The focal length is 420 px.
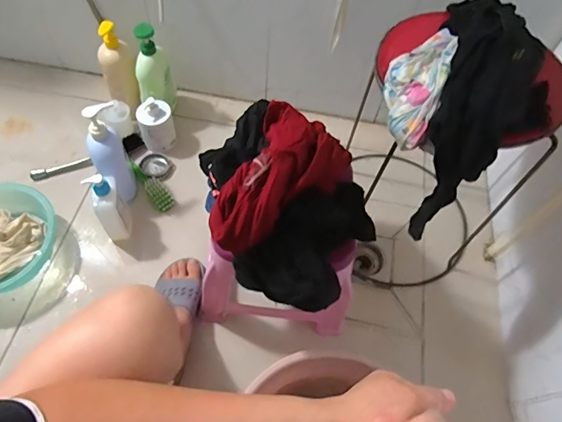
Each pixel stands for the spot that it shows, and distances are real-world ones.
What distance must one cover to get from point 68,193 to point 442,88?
0.91 metres

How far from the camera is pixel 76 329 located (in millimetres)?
374

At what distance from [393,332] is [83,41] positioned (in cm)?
144.7

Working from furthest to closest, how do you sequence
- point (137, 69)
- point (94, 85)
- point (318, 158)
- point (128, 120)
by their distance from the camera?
point (94, 85)
point (128, 120)
point (137, 69)
point (318, 158)

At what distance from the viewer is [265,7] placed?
1.05 metres

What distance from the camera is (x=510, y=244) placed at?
96.9 cm

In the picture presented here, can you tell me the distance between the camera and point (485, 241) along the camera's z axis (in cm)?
105.2

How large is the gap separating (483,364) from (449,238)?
0.28 meters

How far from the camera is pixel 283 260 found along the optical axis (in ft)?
1.76

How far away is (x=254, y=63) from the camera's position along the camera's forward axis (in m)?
1.18

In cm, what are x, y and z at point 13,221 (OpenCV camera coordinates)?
(-60.7, 2.4, 91.8)

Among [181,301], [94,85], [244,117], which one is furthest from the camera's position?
[94,85]

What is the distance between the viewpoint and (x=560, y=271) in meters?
0.79

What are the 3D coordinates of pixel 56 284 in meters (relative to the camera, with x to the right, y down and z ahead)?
(-0.524, 0.171, 0.956)

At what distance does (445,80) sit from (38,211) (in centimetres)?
89.4

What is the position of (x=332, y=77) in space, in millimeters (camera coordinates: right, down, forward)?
(151, -397, 1259)

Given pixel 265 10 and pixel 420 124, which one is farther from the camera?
pixel 265 10

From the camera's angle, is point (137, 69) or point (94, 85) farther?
point (94, 85)

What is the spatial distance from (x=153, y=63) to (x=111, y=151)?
265 millimetres

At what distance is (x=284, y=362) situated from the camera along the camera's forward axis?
71.8 cm

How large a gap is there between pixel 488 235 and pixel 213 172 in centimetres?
74.8

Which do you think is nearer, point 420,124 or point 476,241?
point 420,124

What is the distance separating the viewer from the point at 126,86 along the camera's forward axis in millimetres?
1041
